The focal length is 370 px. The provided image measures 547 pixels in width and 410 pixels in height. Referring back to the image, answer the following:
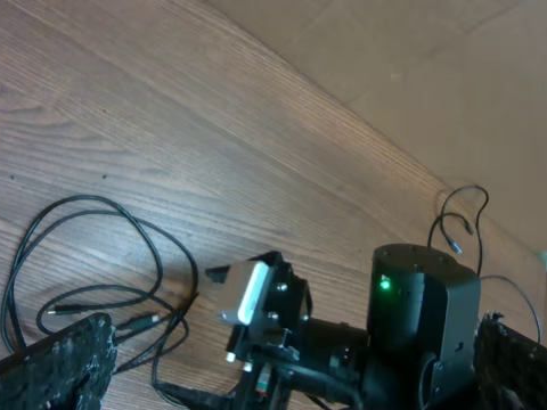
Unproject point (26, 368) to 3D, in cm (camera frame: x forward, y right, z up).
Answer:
(7.0, -4.5, -3.0)

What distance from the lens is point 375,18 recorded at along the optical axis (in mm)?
471

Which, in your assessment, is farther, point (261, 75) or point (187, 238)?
point (261, 75)

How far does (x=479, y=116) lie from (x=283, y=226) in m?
0.352

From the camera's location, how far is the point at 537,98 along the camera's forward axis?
490 millimetres

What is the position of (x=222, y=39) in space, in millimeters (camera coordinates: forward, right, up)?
(536, -72, 238)

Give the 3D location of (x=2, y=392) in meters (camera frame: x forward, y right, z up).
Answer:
(0.064, -0.045, -0.031)

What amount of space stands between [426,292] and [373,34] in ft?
1.293

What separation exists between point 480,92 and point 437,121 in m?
0.090

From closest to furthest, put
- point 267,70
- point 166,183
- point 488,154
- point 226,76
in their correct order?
point 166,183, point 226,76, point 267,70, point 488,154

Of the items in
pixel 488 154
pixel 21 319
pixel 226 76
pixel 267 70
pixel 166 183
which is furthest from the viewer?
pixel 488 154

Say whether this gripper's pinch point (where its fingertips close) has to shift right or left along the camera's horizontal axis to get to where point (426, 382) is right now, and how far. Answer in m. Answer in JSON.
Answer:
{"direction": "right", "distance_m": 0.091}

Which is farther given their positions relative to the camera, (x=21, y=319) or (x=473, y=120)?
(x=473, y=120)

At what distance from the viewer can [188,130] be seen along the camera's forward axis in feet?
1.607

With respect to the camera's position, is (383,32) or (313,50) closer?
(383,32)

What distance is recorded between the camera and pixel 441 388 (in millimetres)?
231

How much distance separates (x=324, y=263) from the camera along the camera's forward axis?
22.27 inches

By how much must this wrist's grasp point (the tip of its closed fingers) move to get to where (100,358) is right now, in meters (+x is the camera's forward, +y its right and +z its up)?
(-0.004, -0.047, -0.003)

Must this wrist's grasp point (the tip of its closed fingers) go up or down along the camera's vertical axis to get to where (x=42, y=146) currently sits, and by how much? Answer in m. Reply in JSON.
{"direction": "up", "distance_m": 0.096}

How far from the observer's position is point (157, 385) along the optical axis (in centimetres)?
42.2

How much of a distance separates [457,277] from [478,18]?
14.07 inches

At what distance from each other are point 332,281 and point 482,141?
1.151ft

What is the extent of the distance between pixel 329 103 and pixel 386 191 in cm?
18.8

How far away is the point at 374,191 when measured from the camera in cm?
64.3

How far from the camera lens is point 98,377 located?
9.0cm

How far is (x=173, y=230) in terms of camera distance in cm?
46.2

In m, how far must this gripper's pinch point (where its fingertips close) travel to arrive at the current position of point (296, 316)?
0.182
